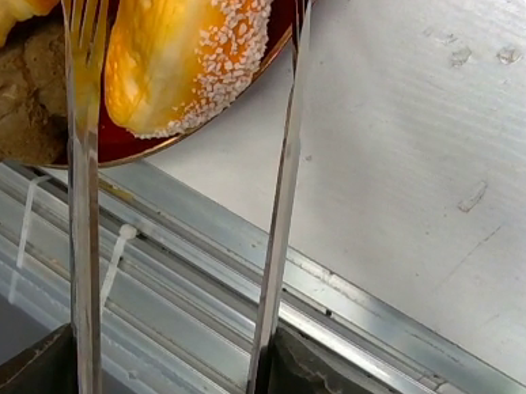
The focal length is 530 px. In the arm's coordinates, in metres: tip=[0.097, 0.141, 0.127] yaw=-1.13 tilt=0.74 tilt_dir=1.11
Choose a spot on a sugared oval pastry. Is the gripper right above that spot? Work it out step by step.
Sugared oval pastry: pixel (189, 25)
Where the gripper would land: (309, 241)
Error right in the image ≈ -0.025 m
Error up in the image ≈ 0.086 m
Image right, in the arm's axes = (cos(yaw), sin(yaw)) = (cos(-1.13), sin(-1.13)) = (0.427, -0.904)
Image up, in the arm's axes = (-sin(yaw), cos(yaw)) = (0.904, 0.427)
Move = error right × image right + error up × image up = -0.025 × (0.427, -0.904) + 0.086 × (0.904, 0.427) = (0.067, 0.059) m
Goal = tip + move = (0.097, 0.141) + (0.067, 0.059) = (0.164, 0.200) m
Length of the move = √(0.067² + 0.059²) = 0.089 m
Lined up (within 0.02 m)? 0.089 ≥ 0.02, so no
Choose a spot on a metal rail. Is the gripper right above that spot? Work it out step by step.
Metal rail: pixel (332, 310)
Where the gripper would land: (309, 241)
Error right in the image ≈ 0.011 m
Error up in the image ≈ -0.035 m
Image right, in the arm's axes = (cos(yaw), sin(yaw)) = (cos(-1.13), sin(-1.13)) = (0.427, -0.904)
Image up, in the arm's axes = (-sin(yaw), cos(yaw)) = (0.904, 0.427)
Move = error right × image right + error up × image up = 0.011 × (0.427, -0.904) + (-0.035) × (0.904, 0.427) = (-0.027, -0.025) m
Goal = tip + move = (0.097, 0.141) + (-0.027, -0.025) = (0.070, 0.116) m
Length of the move = √((-0.027)² + (-0.025)²) = 0.037 m
Lined up (within 0.02 m)? 0.037 ≥ 0.02, so no
